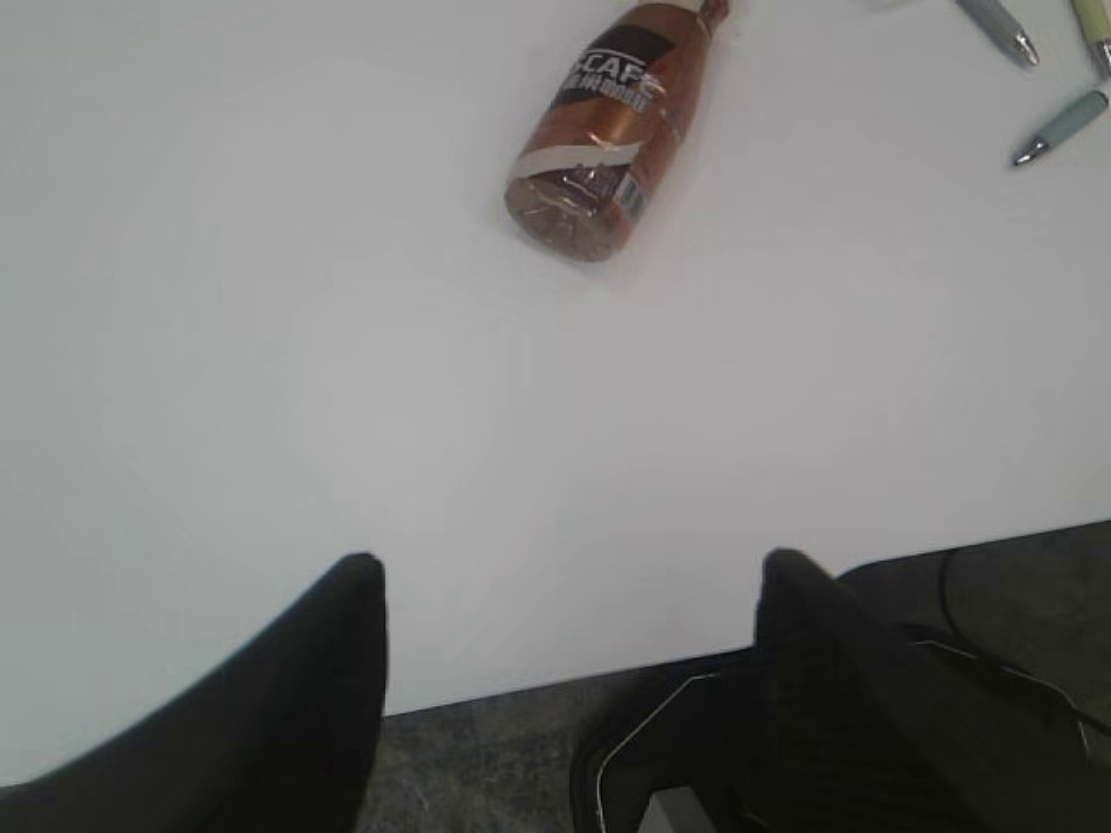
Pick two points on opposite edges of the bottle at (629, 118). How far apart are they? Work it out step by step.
True span ≈ 5.5 cm
Opposite edges: (565, 81), (677, 146)
Span in pixels = √((677 - 565)² + (146 - 81)²) = 129 px
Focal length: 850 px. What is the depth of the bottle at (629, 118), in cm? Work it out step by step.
Depth = focal length · true span / span in pixels = 850 · 5.5 / 129 = 36.2 cm
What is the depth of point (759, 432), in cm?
37.6
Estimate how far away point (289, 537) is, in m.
0.361
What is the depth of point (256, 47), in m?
0.414
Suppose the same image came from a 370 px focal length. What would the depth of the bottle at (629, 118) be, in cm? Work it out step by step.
Depth = focal length · true span / span in pixels = 370 · 5.5 / 129 = 15.8 cm
